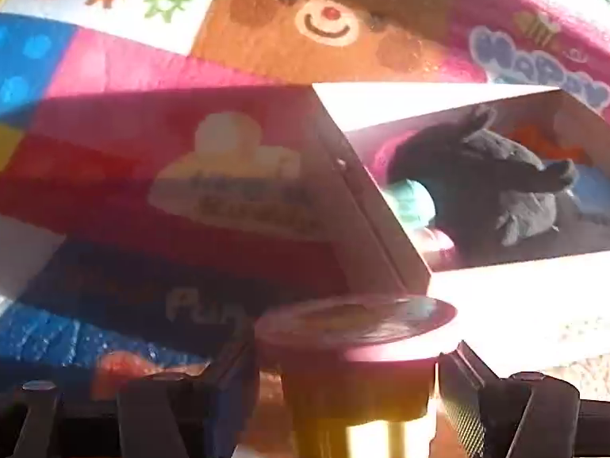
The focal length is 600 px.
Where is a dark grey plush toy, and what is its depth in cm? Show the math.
Pixel: (491, 188)
Edges: (436, 124), (540, 235)
Size in pixels = sqrt((540 - 436)^2 + (235 - 124)^2) = 152 px
True size ≈ 7.6 cm
Distance = focal length * true size / size in pixels = 600 * 7.6 / 152 = 30.0 cm
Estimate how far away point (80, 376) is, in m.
0.235
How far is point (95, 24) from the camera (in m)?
0.432
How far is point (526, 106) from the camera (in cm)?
41.9
